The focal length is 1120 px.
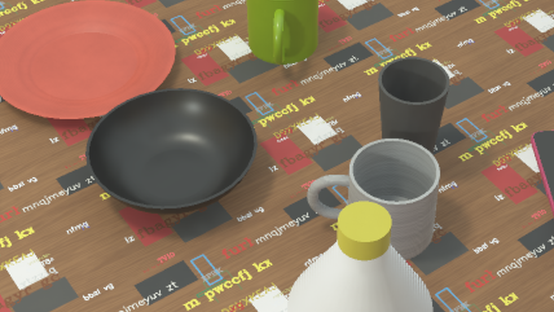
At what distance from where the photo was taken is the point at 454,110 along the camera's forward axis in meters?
1.133

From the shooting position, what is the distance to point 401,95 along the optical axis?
1.054 meters

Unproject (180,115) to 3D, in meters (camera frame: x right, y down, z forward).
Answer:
(-0.094, -0.040, 1.106)

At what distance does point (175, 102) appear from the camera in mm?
1104

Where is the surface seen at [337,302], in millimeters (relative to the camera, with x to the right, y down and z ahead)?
(34, 83, 638)

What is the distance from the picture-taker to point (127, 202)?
3.273 feet

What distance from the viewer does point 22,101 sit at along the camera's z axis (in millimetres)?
1134

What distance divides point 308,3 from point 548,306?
397 millimetres

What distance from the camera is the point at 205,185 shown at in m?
1.062

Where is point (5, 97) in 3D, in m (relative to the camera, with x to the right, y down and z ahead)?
(-0.269, -0.059, 1.135)

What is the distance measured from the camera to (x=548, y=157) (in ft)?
3.518

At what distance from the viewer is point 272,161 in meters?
1.088

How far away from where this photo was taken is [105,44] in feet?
3.969
